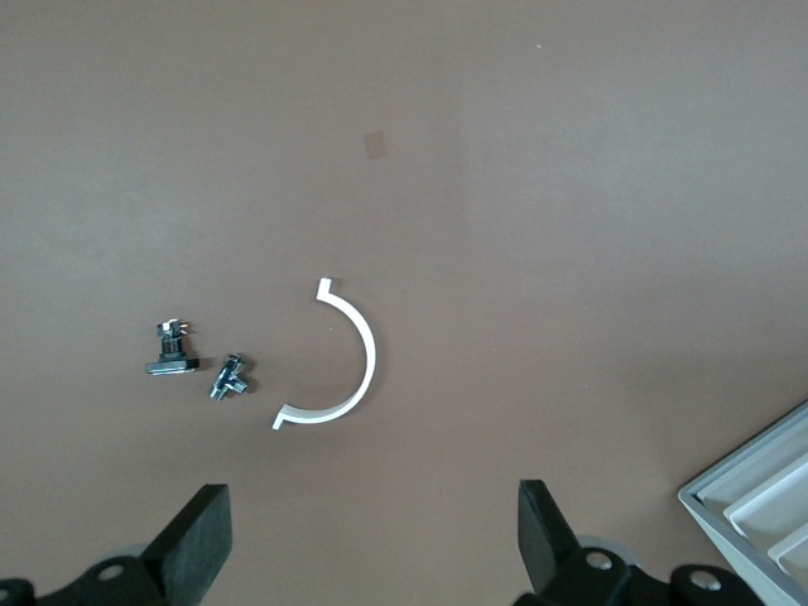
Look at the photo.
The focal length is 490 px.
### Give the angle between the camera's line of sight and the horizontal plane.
Approximately 83°

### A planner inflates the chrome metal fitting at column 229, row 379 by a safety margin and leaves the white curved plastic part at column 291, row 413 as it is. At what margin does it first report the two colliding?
Approximately 4.8cm

